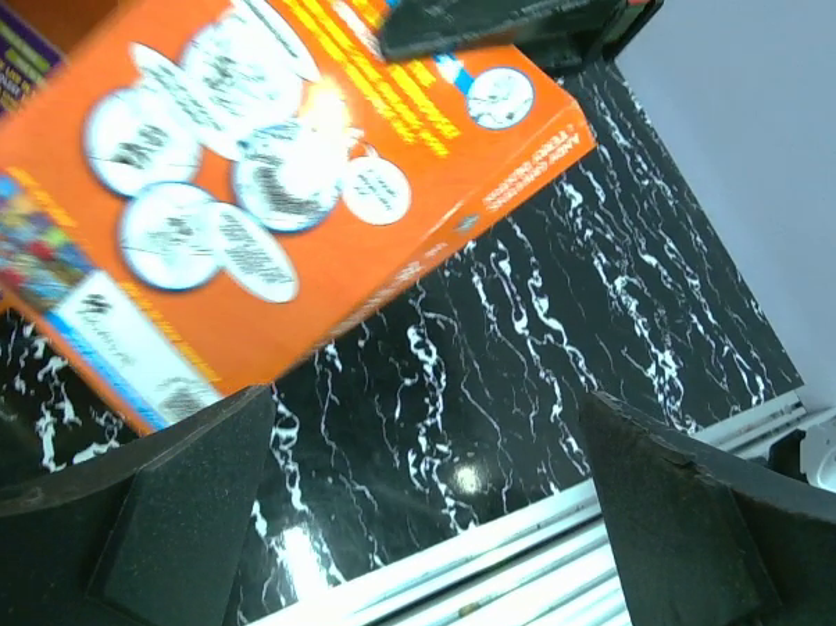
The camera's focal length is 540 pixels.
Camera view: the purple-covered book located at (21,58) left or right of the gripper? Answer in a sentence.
The purple-covered book located at (21,58) lies to the gripper's left.
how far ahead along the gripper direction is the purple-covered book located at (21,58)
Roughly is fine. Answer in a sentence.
The approach-axis offset between the TCP and the purple-covered book located at (21,58) is 0.28 meters.
